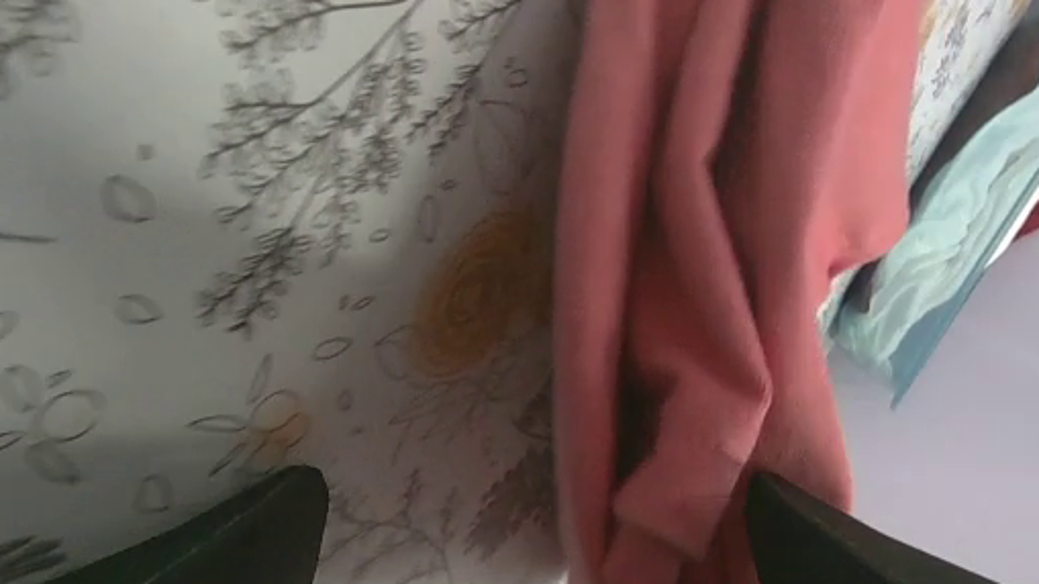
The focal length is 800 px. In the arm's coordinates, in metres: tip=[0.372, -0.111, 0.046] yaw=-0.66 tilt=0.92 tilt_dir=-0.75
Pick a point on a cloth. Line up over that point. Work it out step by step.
Cloth: at (735, 174)
Where the gripper would land: (527, 487)
Gap right in the image ≈ 0.052 m
Gap up in the image ≈ 0.042 m
Image right, in the arm's axes = (cos(yaw), sin(yaw)) = (cos(-0.66), sin(-0.66)) = (0.790, -0.613)
Image up, in the arm's axes = (-sin(yaw), cos(yaw)) = (0.613, 0.790)
Move = gap right * image right + gap up * image up = 0.052 * (0.790, -0.613) + 0.042 * (0.613, 0.790) = (0.067, 0.001) m
Goal = tip + move = (0.372, -0.111) + (0.067, 0.001) = (0.439, -0.110) m
Distance to move = sqrt(0.067^2 + 0.001^2) = 0.067 m
Lined up before moving (within 0.02 m)? 0.067 >= 0.02, so no
